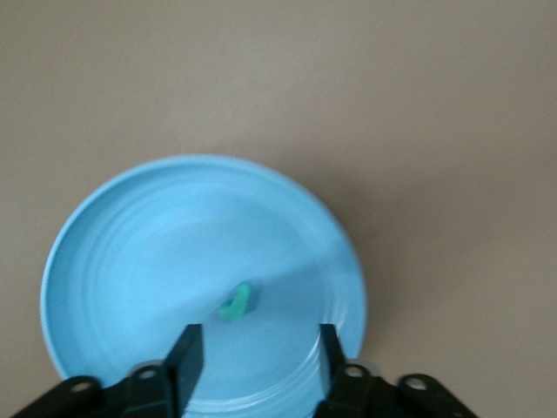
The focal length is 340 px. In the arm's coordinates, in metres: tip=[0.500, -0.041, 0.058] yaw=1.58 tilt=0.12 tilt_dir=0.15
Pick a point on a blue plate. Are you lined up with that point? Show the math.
Blue plate: pixel (150, 257)
Spot straight below the gripper: (264, 286)
Error right in the image ≈ -0.074 m
Error up in the image ≈ 0.022 m
Image right, in the arm's axes = (cos(yaw), sin(yaw)) = (cos(1.58), sin(1.58)) = (-0.009, 1.000)
Image up, in the arm's axes = (-sin(yaw), cos(yaw)) = (-1.000, -0.009)
Move = error right × image right + error up × image up = -0.074 × (-0.009, 1.000) + 0.022 × (-1.000, -0.009) = (-0.021, -0.074) m
Target = tip + move = (0.500, -0.041) + (-0.021, -0.074) = (0.479, -0.115) m
Distance to move = √((-0.021)² + (-0.074)²) = 0.077 m
Lined up (within 0.02 m)? 0.077 ≥ 0.02, so no
